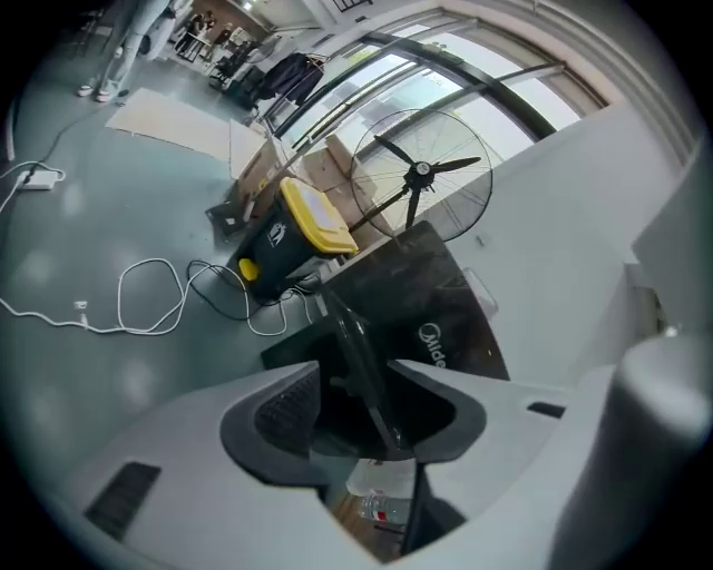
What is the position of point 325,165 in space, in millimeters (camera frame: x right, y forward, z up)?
(-240, 1166, 945)

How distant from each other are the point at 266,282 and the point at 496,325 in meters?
1.410

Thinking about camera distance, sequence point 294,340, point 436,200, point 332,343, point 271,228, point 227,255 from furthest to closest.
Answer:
point 436,200 → point 227,255 → point 271,228 → point 294,340 → point 332,343

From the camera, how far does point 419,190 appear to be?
0.792 m

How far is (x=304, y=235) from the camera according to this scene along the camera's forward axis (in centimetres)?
58.3

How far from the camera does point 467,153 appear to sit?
0.769 m

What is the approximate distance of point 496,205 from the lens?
87.5 cm

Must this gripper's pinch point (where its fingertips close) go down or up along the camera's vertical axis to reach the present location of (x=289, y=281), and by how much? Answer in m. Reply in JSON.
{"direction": "up", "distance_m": 0.068}

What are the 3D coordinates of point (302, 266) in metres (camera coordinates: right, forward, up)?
(-0.236, 0.720, 0.076)

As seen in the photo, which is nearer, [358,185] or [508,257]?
[508,257]

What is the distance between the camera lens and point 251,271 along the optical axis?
0.817 meters

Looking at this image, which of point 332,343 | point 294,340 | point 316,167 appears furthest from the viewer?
point 316,167

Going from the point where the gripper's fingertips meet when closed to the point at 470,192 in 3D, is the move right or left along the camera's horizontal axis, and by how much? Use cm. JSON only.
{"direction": "right", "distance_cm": 63.0}

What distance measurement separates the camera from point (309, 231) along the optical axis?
58.4cm

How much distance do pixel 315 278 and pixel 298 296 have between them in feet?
0.889

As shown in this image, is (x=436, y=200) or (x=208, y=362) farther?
(x=436, y=200)

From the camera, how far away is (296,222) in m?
0.579

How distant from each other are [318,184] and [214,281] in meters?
0.971

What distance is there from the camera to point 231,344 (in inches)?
24.49

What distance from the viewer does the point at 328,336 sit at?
47.8 cm

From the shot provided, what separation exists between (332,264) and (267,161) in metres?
1.065

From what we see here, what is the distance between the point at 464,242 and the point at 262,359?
134.9cm

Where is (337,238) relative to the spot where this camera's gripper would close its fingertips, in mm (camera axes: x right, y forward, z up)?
(-91, 601, 249)

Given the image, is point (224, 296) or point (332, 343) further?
point (224, 296)

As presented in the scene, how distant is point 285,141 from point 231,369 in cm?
298.0

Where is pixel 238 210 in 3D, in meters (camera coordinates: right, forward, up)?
(-0.736, 0.886, 0.460)

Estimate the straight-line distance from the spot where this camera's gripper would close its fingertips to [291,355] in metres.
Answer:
0.595
